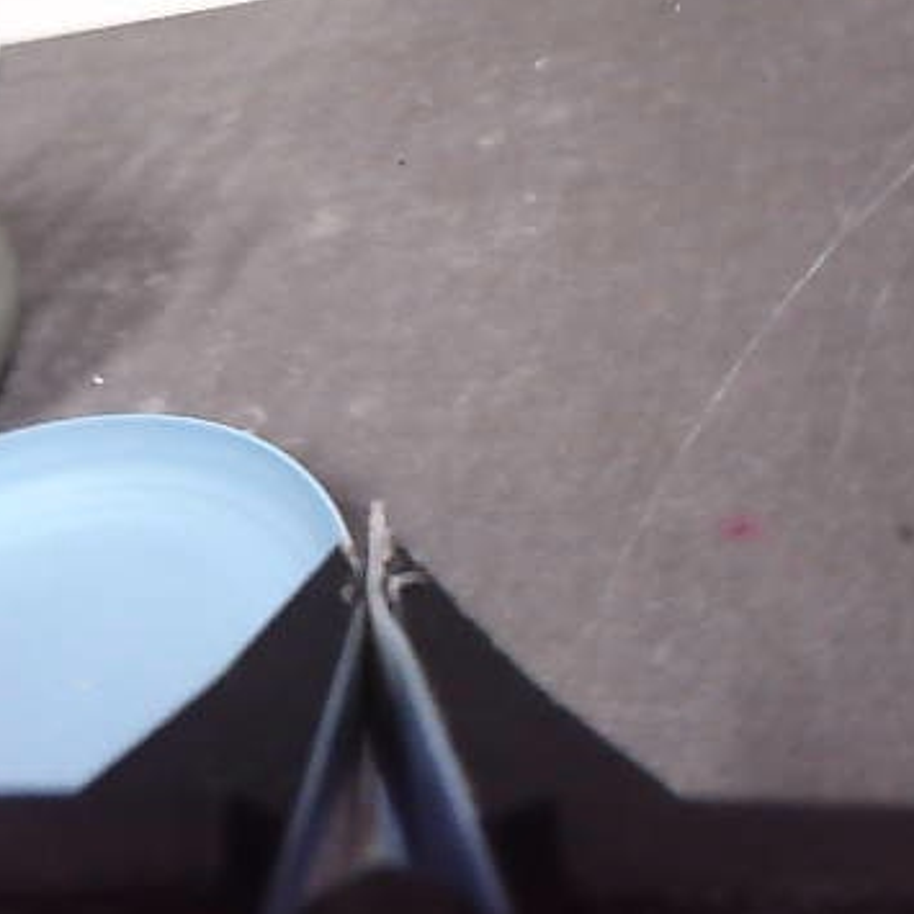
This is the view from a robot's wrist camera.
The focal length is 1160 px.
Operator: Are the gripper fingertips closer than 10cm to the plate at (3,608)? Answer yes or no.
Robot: no
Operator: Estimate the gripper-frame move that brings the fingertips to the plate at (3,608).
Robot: left 10.1cm, down 11.2cm, forward 16.0cm
